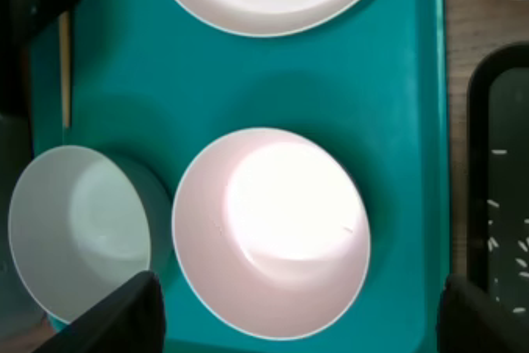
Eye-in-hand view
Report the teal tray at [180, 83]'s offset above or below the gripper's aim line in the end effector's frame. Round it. 0.06 m down
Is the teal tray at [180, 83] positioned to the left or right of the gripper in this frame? left
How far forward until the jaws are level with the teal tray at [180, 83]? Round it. approx. 0.26 m
